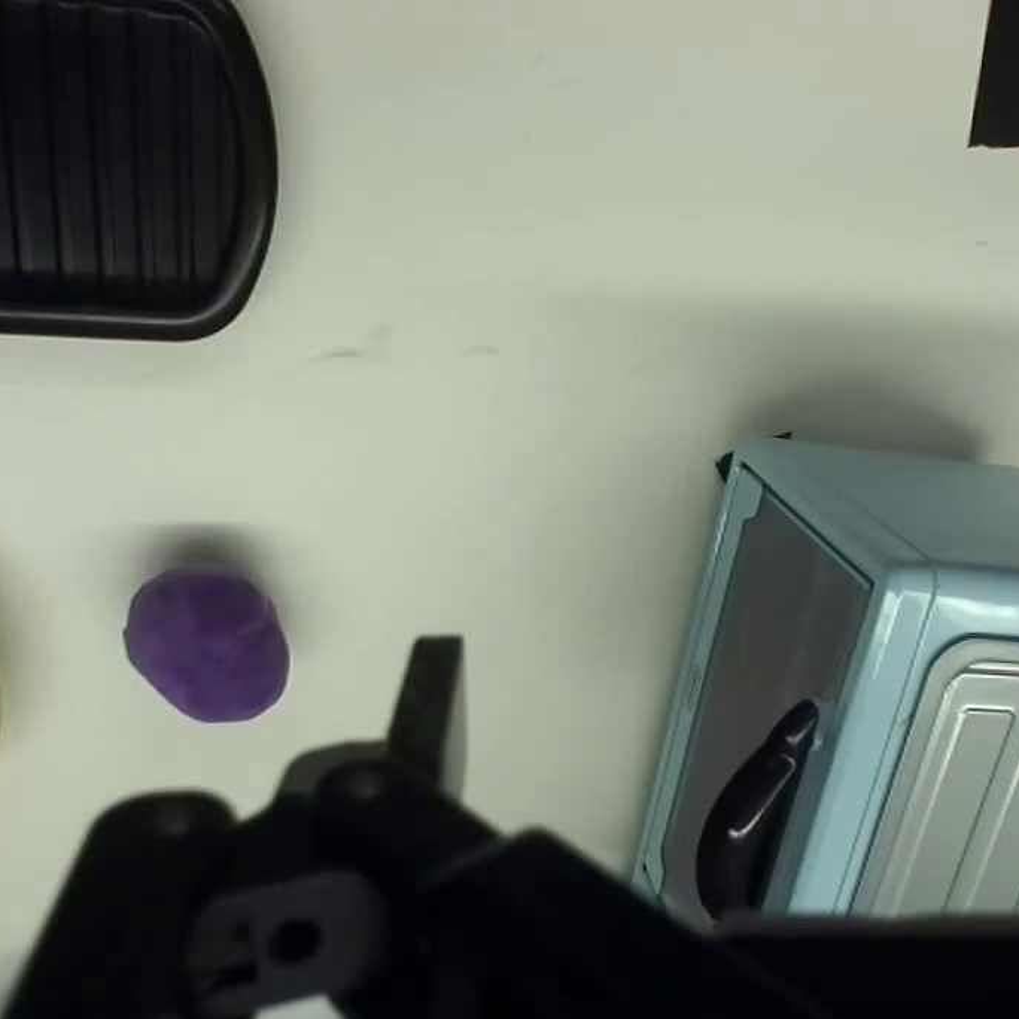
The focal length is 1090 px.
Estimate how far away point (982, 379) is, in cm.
60.7
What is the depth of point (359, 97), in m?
0.493
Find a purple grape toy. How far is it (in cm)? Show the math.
Location: (207, 645)
Endpoints: (125, 645), (286, 645)
Span in the image = 286 - 125 = 161 px
Physical span ~ 7.5 cm
Distance from the camera = focal length * physical span / span in the image = 1090 * 7.5 / 161 = 50.8 cm
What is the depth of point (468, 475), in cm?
57.2
